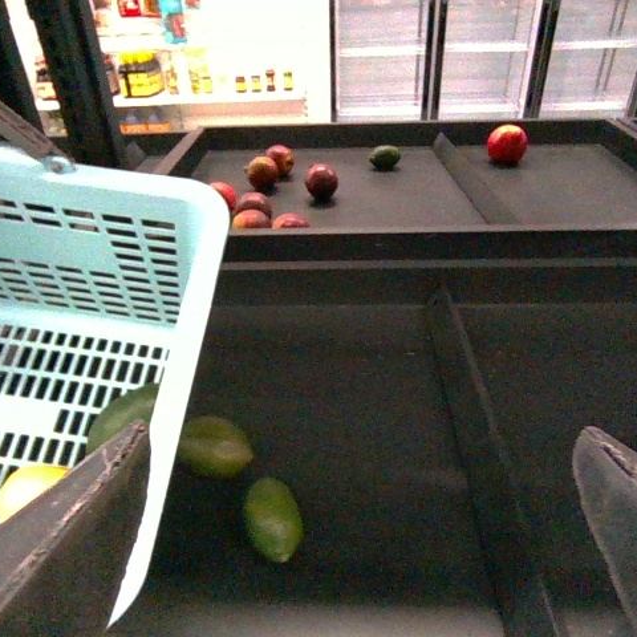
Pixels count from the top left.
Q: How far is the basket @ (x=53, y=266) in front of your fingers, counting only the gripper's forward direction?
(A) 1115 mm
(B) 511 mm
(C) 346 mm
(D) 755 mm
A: (C) 346 mm
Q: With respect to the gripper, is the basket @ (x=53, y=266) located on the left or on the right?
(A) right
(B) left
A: (B) left
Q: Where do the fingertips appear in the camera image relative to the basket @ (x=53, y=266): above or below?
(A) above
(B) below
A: (B) below
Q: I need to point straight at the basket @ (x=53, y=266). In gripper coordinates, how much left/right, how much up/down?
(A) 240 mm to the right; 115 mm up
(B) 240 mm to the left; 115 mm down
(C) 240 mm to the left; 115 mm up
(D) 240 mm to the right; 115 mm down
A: (B) 240 mm to the left; 115 mm down
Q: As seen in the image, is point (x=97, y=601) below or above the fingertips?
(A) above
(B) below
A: (B) below
